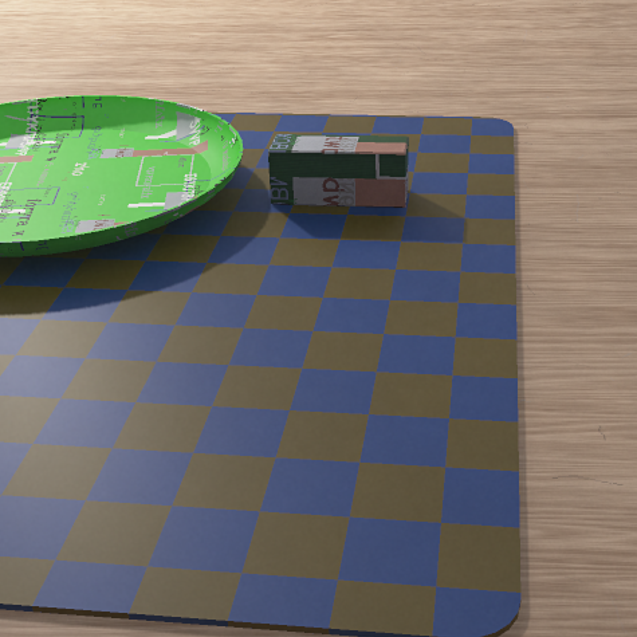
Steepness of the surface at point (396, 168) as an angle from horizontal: 90 degrees
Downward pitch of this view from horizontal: 29 degrees
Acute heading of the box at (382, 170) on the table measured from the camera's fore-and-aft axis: 81 degrees
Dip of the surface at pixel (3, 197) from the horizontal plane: 0 degrees
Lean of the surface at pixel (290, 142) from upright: 90 degrees
